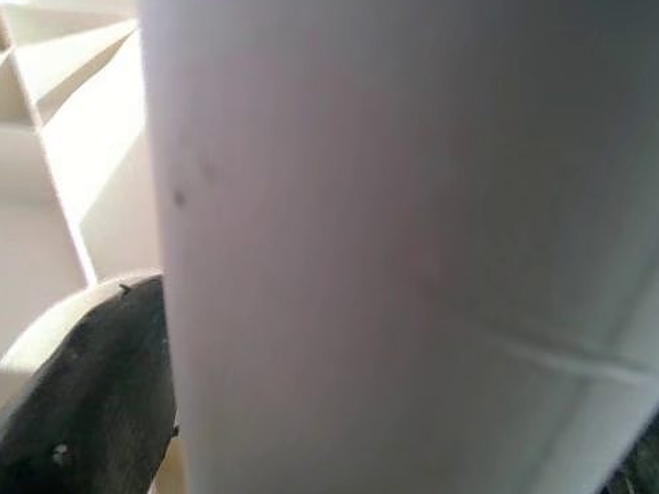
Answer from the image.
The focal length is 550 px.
Query: What is the depth value of the surface at <524, 4>?
[a] 41 mm
[b] 20 mm
Result: [a] 41 mm
Query: Report the depth value at the surface at <412, 293>.
[a] 49 mm
[b] 92 mm
Result: [a] 49 mm
Query: need distance the surface at <482, 41> to the surface at <463, 82>
Roughly is fine.
Result: 3 mm
Query: In this picture, how far from the camera is the surface at <45, 406>?
[a] 96 mm
[b] 60 mm
Result: [b] 60 mm
Query: From the camera, how far is the surface at <454, 50>?
[a] 43 mm
[b] 78 mm
Result: [a] 43 mm
